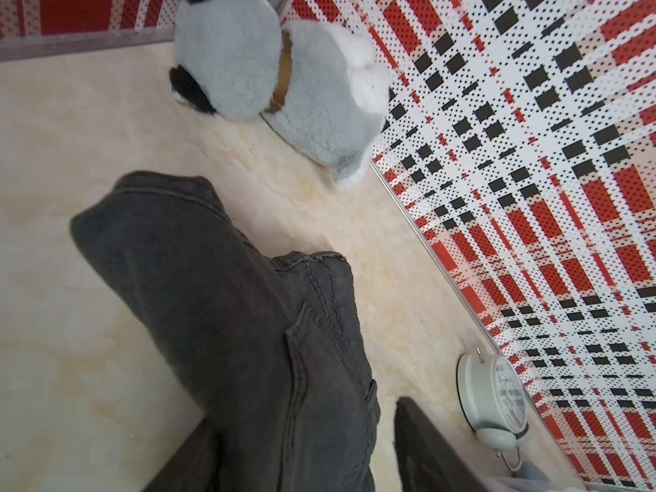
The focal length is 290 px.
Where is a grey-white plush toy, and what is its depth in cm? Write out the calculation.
Pixel: (281, 85)
Endpoints: (176, 42), (384, 121)
Apparent span = sqrt((384 - 176)^2 + (121 - 42)^2) = 222 px
Real span ≈ 22.6 cm
Distance = focal length * real span / apparent span = 290 * 22.6 / 222 = 29.5 cm
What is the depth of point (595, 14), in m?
0.328
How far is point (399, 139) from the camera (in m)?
0.516
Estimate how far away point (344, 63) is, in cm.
31.4
